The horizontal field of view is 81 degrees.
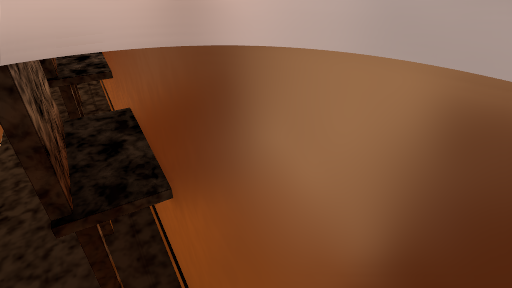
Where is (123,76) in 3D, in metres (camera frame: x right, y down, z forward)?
(-0.397, -0.202, 0.899)

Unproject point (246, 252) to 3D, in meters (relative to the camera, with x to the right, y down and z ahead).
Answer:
(-0.010, 0.116, 0.322)

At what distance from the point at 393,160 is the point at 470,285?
51mm

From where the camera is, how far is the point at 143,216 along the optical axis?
120.2 cm

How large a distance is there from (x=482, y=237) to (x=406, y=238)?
3.1cm

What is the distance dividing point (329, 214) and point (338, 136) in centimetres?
5.0

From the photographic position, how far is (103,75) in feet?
3.997

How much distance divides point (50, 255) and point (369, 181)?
1.245 meters

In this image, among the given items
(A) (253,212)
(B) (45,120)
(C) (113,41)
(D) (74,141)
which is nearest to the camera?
(C) (113,41)

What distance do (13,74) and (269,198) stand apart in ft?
1.469

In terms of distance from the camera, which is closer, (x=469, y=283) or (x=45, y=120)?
(x=469, y=283)

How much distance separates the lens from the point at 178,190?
590 millimetres

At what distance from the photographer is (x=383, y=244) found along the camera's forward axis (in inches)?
5.52

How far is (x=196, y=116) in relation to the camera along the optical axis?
0.349 metres

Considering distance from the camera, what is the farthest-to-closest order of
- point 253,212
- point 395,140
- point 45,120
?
point 45,120 → point 253,212 → point 395,140

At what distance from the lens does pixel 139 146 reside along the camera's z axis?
790 mm

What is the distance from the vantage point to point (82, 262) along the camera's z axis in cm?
102.5

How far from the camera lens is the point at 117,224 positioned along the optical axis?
1.165m

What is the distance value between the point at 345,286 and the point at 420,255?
0.220 ft

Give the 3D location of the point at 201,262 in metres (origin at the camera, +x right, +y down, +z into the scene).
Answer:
(-0.105, 0.229, 0.580)

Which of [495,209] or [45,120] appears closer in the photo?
[495,209]

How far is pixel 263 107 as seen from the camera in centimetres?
20.5

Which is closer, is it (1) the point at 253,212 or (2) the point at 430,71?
(2) the point at 430,71
